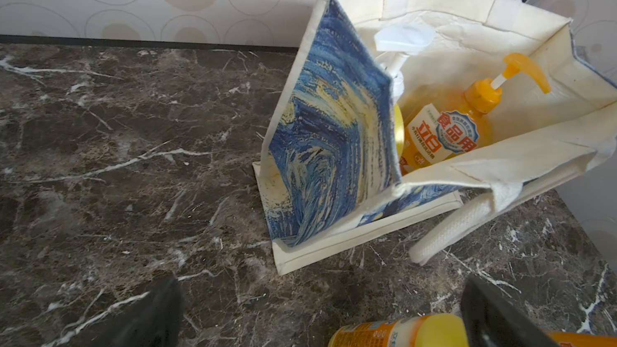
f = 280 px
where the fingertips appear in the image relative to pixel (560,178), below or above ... below
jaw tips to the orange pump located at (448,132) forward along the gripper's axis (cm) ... 24.2
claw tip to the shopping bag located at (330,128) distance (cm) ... 16.0
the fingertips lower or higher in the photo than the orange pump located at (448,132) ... lower
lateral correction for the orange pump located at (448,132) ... right
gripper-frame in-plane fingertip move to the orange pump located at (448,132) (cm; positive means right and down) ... 15.6, 6.3
